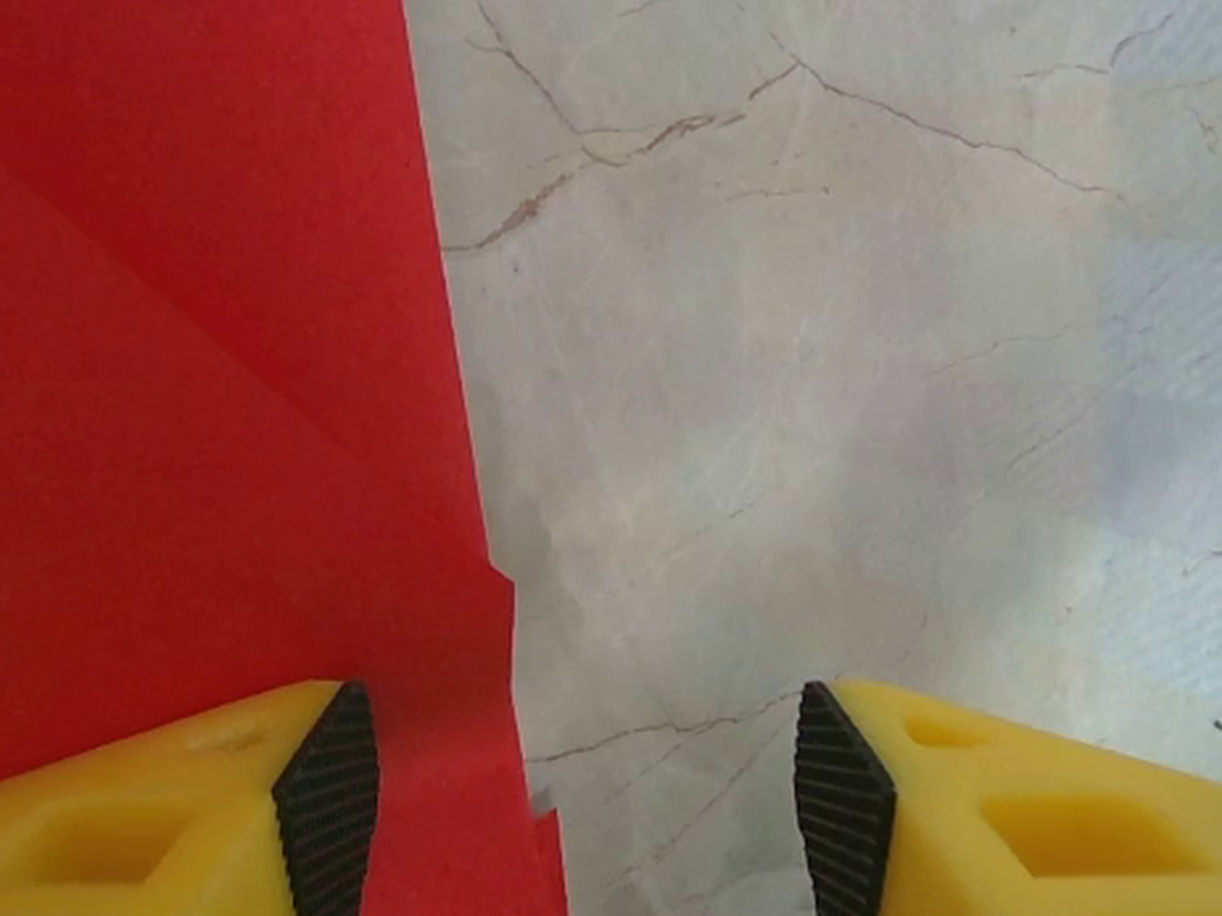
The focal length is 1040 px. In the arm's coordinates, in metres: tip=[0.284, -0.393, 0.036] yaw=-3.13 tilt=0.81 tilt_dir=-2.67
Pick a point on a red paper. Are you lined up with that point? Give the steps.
Red paper: at (109, 455)
Where the gripper would land, going straight down: (478, 678)
Gap right in the image ≈ -0.034 m
Gap up in the image ≈ 0.028 m
Image right, in the arm's axes = (cos(yaw), sin(yaw)) = (cos(-3.13), sin(-3.13)) = (-1.000, -0.012)
Image up, in the arm's axes = (-sin(yaw), cos(yaw)) = (0.012, -1.000)
Move = gap right × image right + gap up × image up = -0.034 × (-1.000, -0.012) + 0.028 × (0.012, -1.000) = (0.034, -0.028) m
New position = tip + move = (0.284, -0.393) + (0.034, -0.028) = (0.318, -0.421) m
Length of the move = √(0.034² + (-0.028)²) = 0.044 m
Lined up (within 0.02 m)? 0.044 ≥ 0.02, so no
